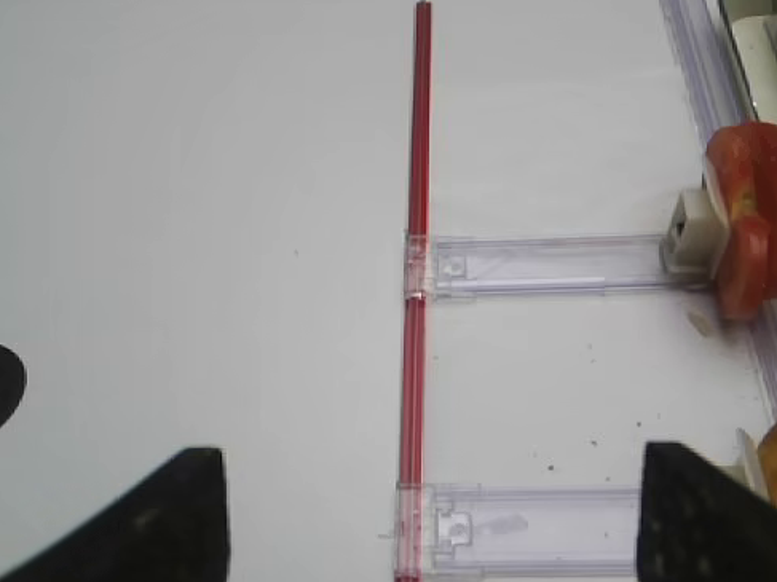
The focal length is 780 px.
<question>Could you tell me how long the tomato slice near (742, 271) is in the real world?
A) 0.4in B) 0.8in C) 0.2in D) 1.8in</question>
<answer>D</answer>
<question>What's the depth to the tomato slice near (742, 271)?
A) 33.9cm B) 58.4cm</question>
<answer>A</answer>
